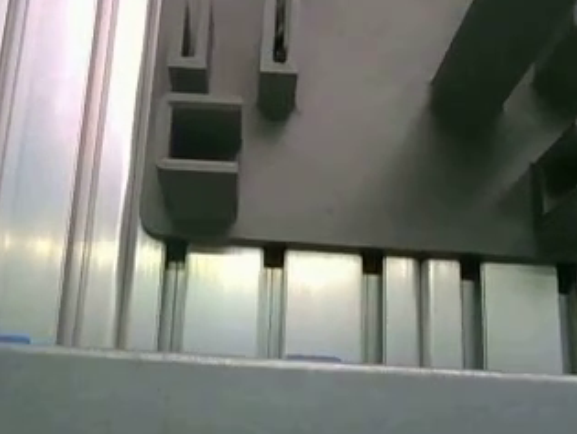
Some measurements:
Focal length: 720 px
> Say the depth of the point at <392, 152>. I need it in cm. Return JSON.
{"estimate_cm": 30.9}
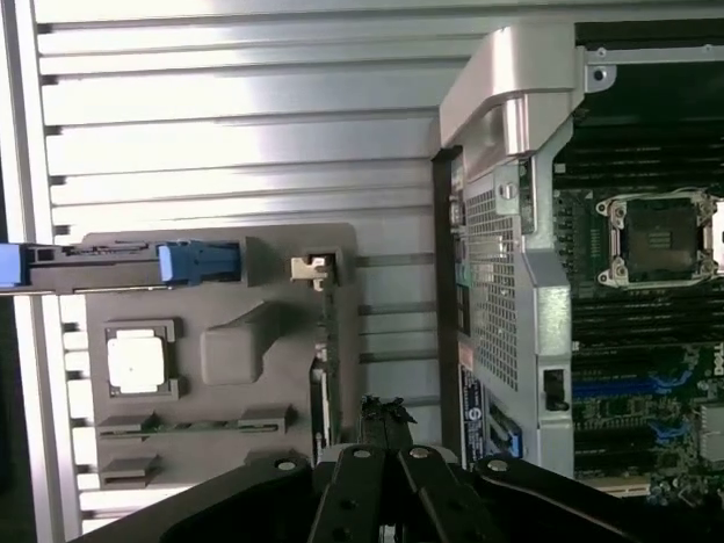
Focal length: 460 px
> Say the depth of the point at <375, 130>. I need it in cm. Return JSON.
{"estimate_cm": 37.4}
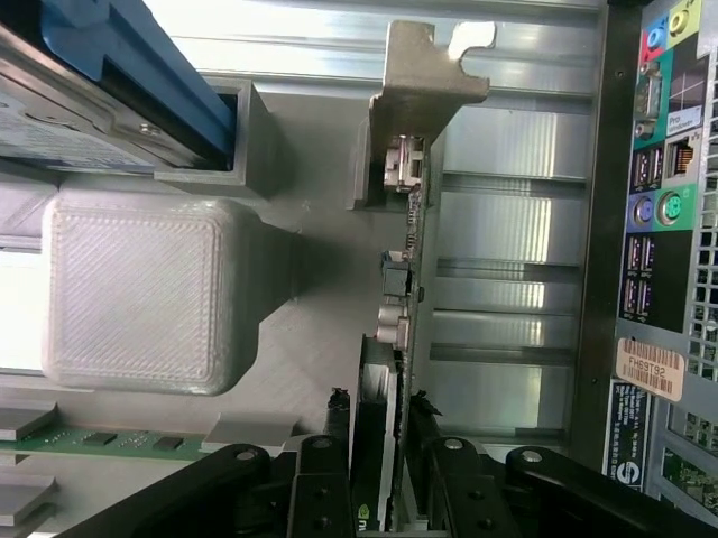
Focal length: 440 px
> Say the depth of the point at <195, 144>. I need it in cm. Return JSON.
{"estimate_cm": 13.6}
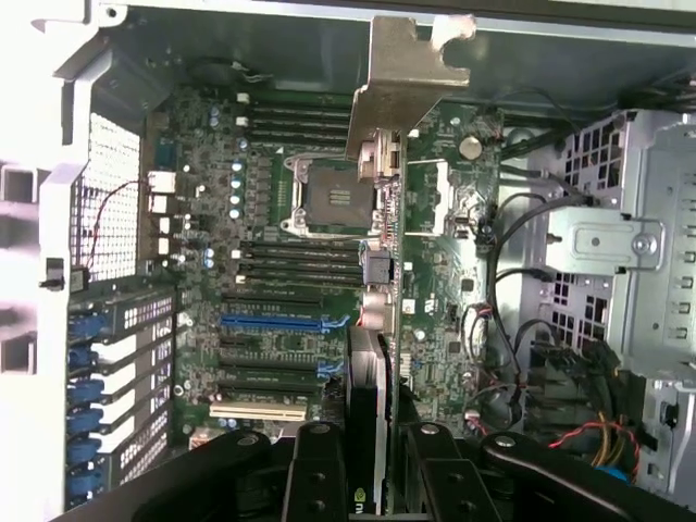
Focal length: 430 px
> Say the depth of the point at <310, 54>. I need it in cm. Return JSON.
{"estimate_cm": 30.3}
